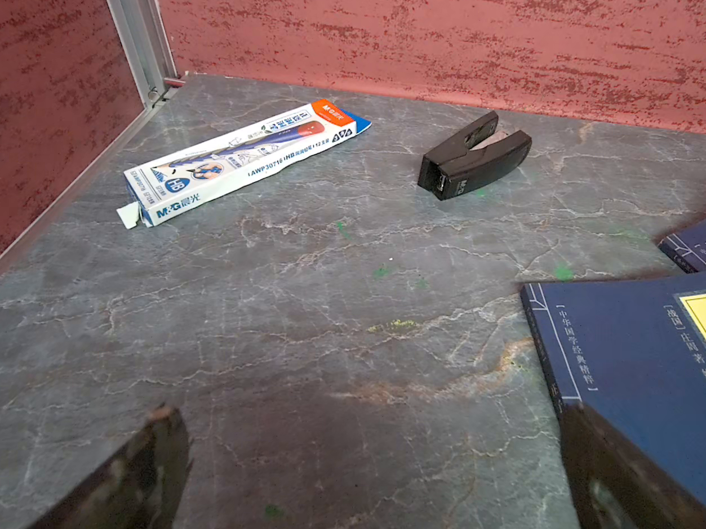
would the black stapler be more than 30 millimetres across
yes
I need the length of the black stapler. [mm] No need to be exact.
roughly 94 millimetres
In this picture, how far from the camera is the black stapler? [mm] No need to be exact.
roughly 292 millimetres
